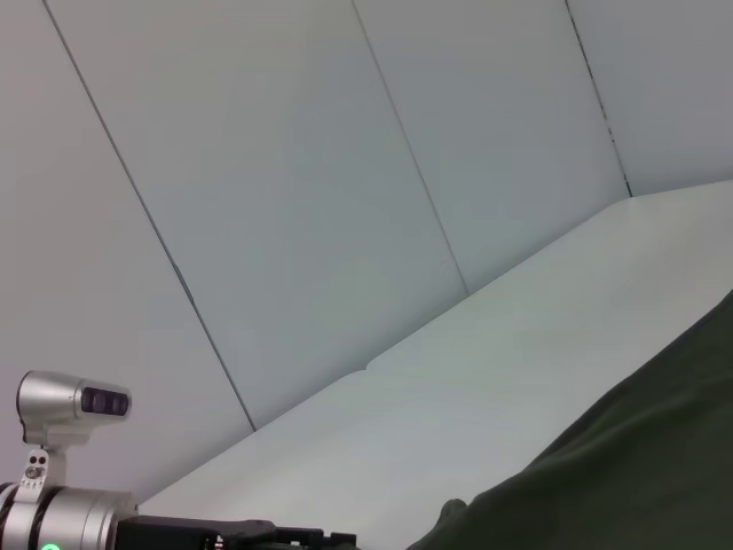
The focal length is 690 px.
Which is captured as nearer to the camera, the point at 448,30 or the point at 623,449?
the point at 623,449

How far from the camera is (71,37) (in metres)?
0.783

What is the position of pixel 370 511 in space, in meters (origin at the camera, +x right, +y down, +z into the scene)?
(-0.002, 0.186, 0.555)

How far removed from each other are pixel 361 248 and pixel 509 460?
0.481 meters

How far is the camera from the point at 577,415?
0.564 meters

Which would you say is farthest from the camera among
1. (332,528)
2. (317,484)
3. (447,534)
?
(317,484)

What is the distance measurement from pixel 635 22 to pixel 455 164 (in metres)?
0.342

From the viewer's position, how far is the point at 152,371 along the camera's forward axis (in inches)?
32.42

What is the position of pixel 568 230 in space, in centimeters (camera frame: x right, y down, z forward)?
(32.7, -7.9, 116.2)

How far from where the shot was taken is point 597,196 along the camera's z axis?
1186 mm

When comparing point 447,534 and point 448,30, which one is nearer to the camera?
point 447,534

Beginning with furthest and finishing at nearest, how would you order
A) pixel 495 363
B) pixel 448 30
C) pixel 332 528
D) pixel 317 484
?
1. pixel 448 30
2. pixel 495 363
3. pixel 317 484
4. pixel 332 528

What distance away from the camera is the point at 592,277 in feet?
2.883

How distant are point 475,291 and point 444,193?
16.1 centimetres

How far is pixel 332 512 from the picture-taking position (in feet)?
1.900

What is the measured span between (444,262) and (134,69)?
19.67 inches

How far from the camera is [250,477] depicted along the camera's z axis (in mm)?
727

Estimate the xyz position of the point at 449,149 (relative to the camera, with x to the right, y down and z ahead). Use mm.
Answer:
(116, -194, 1044)

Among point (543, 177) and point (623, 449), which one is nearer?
point (623, 449)

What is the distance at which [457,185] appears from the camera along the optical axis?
105.3cm

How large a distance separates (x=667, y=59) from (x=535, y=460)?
75.7 cm

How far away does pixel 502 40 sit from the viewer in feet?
3.551

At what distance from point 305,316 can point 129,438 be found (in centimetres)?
26.0
